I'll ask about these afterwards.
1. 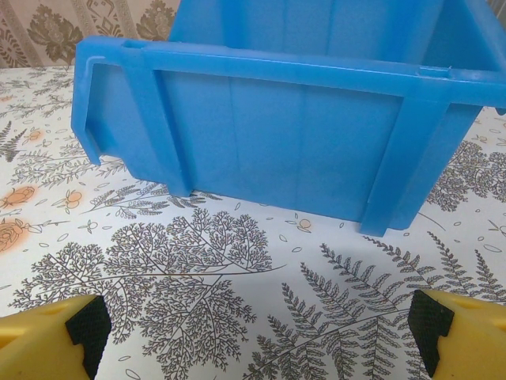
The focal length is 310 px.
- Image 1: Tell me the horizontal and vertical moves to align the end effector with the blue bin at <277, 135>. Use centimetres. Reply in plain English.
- 1.2 cm right and 2.7 cm up.
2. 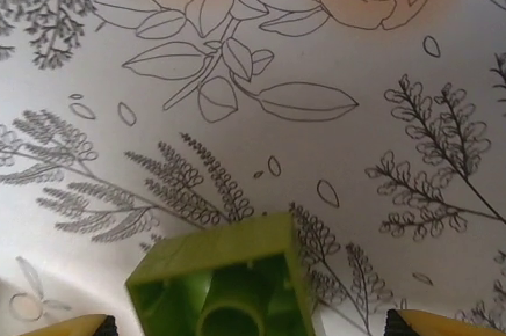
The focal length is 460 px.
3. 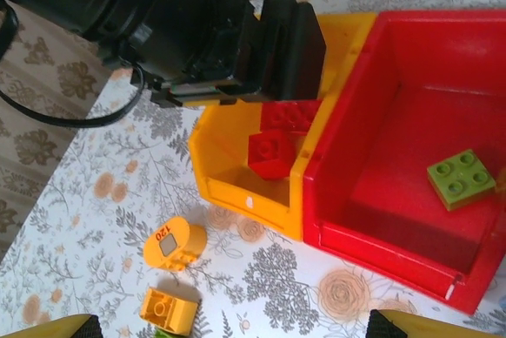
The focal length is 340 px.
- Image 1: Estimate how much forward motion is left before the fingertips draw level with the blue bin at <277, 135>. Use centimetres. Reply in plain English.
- I'd say 9.7 cm.
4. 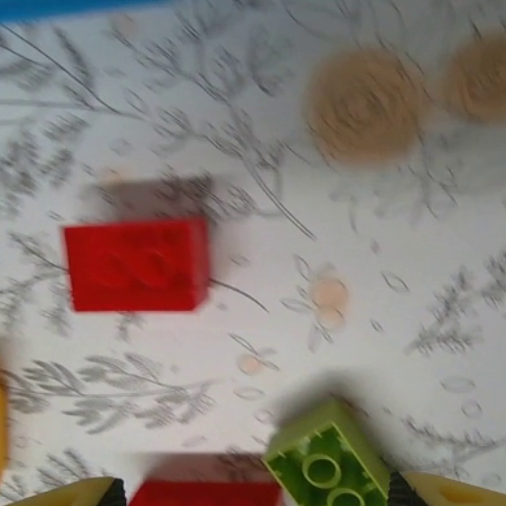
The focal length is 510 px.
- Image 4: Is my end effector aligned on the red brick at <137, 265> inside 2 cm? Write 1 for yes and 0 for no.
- 0
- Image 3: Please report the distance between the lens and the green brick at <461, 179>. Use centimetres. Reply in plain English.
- I'd say 23.8 cm.
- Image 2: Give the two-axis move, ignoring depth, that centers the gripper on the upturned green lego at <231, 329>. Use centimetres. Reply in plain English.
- About 0.4 cm left and 0.4 cm up.
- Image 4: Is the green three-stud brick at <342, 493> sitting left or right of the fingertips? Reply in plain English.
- My answer: right.
